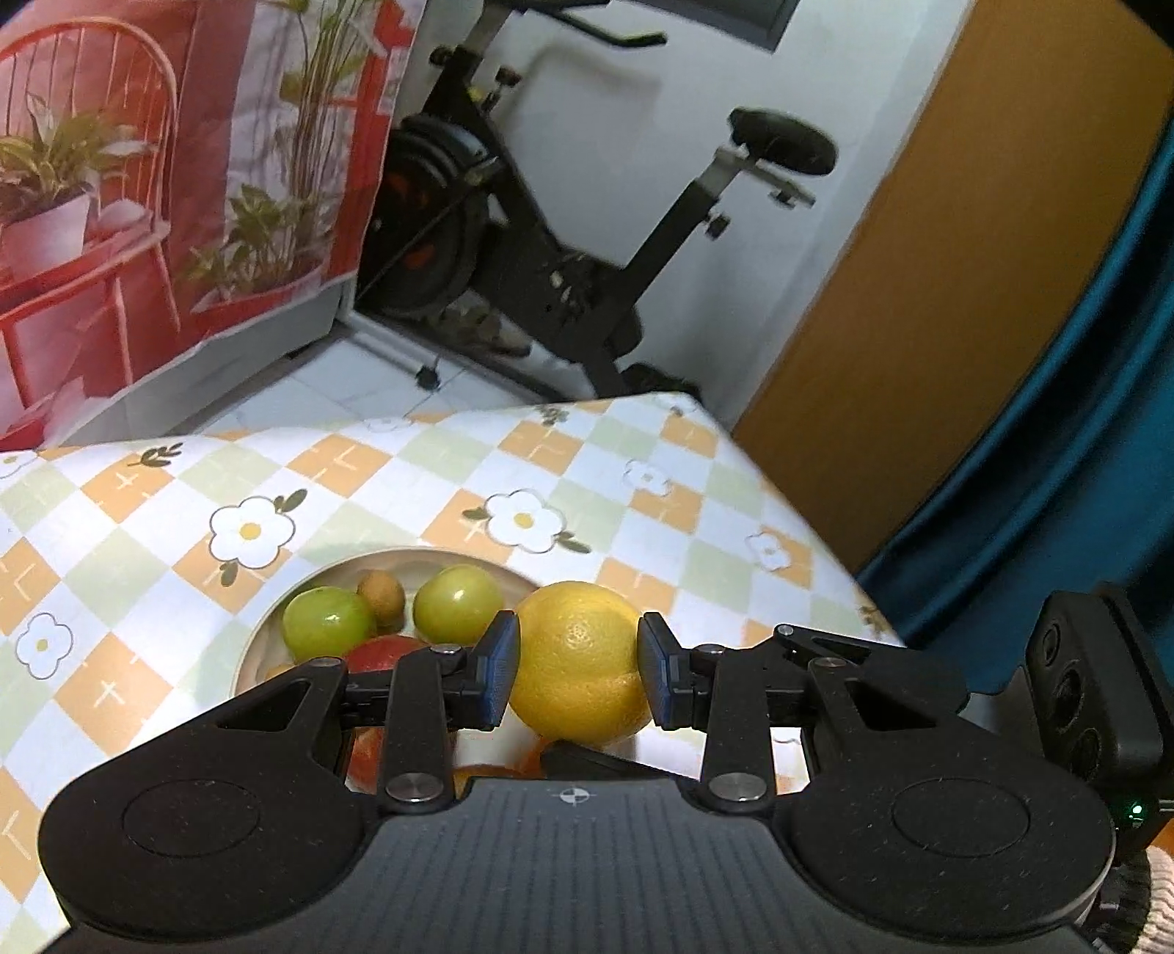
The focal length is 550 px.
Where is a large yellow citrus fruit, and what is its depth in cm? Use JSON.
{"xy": [577, 687], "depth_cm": 14.6}
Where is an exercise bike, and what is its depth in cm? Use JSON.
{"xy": [434, 243], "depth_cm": 110.6}
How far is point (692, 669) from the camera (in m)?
0.112
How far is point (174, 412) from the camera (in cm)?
80.0
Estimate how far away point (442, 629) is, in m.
0.254
